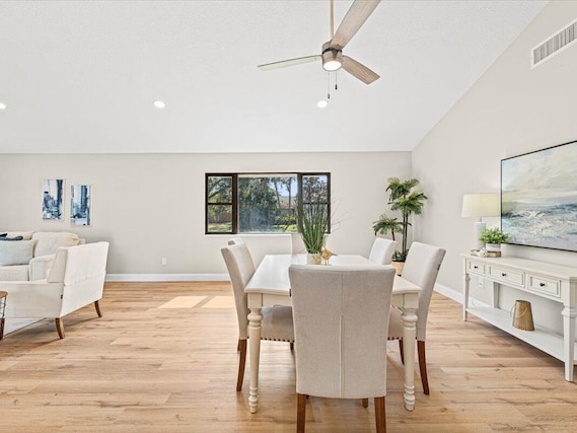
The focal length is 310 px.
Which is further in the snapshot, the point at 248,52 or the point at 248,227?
the point at 248,227

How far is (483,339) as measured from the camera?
2995mm

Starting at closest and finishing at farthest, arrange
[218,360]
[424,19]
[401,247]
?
[218,360]
[424,19]
[401,247]

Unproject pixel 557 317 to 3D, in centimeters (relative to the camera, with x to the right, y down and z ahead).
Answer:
(227, 86, 275)

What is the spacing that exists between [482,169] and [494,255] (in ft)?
3.63

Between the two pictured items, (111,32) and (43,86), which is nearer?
(111,32)

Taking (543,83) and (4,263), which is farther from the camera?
(4,263)

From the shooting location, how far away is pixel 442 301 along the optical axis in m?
4.21

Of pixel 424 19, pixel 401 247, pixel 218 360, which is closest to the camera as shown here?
pixel 218 360

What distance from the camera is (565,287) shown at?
7.36 ft

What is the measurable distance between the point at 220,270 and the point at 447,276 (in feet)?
11.7

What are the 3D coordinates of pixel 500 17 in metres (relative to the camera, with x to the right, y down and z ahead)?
(1.98, -1.87, 3.03)

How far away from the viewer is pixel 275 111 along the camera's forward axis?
14.4 ft

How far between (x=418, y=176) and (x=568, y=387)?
366cm

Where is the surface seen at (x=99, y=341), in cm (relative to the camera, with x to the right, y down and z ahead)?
(-175, 116, 286)

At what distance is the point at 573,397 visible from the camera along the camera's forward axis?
6.80 feet

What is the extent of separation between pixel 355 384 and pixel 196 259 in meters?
4.43

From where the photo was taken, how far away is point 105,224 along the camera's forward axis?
5393mm

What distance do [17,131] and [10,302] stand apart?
3.24 m

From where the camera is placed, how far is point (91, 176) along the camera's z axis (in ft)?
17.7

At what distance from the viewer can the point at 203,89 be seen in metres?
3.94

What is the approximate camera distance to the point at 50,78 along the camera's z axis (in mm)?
3661

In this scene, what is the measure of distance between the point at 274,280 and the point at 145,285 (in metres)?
3.88
